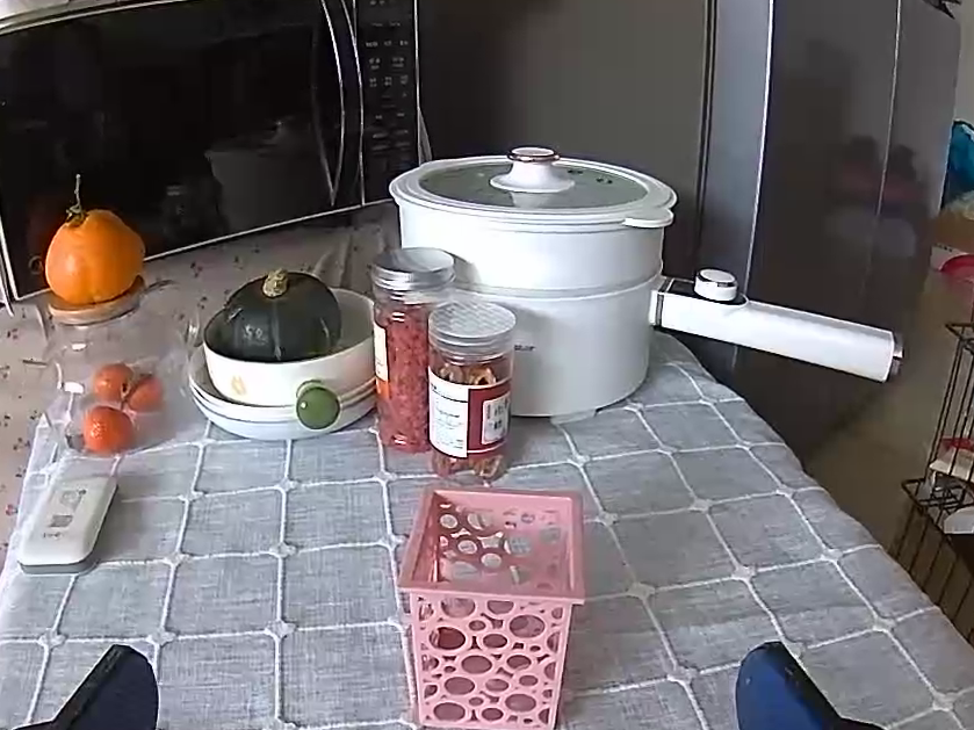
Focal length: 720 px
1. Quick question, how long is the pink perforated basket at pixel (460, 595)? Round it.
~12 cm
2. How wide is the pink perforated basket at pixel (460, 595) where the fingers would close on it? Round it.
~7 cm
3. Which lies at a shorter distance from the camera: the pink perforated basket at pixel (460, 595) or the squash at pixel (286, 317)?
the pink perforated basket
4. Distance of the microwave at pixel (202, 113) from the lens? Round it.
~58 cm
